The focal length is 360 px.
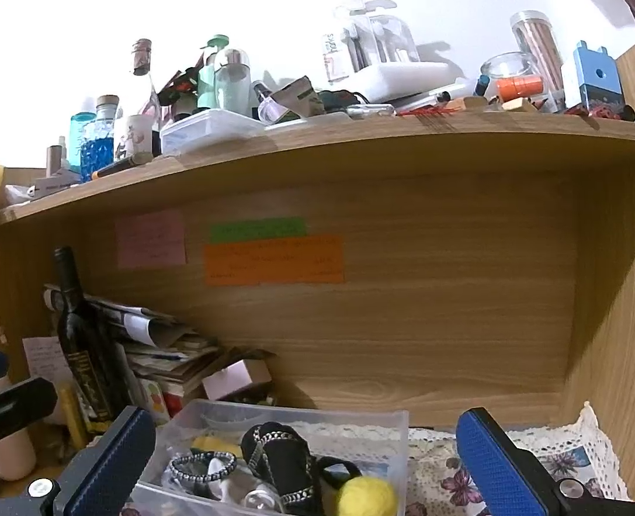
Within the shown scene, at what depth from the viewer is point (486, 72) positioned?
1.047 feet

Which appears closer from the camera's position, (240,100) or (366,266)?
(240,100)

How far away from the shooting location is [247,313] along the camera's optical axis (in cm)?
50.6

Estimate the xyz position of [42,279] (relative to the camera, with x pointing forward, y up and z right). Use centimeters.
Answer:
(45.4, -1.7, -43.8)

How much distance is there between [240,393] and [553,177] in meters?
0.498

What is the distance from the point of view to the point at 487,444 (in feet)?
0.273

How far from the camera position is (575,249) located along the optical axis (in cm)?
38.1

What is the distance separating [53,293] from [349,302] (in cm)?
43.9

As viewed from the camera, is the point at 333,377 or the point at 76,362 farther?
the point at 333,377

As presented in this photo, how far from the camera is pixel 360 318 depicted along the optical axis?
0.467 m

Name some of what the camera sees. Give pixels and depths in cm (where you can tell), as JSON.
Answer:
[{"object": "cluttered wooden shelf", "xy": [343, 141], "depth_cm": 23.8}, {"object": "dark wine bottle", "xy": [83, 345], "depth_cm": 36.6}, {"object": "black-and-white braided band", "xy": [200, 465]}, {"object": "yellow soft ball", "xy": [367, 500], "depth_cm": 21.1}]

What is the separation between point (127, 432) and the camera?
83 millimetres

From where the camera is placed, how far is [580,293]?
0.368m

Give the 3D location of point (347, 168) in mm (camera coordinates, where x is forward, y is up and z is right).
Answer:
(354, 90, 30)

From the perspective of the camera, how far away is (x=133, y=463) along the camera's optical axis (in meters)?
0.081

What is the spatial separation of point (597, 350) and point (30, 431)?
76.5cm

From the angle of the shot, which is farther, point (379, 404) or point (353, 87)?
point (379, 404)

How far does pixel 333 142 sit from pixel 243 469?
28.0 cm
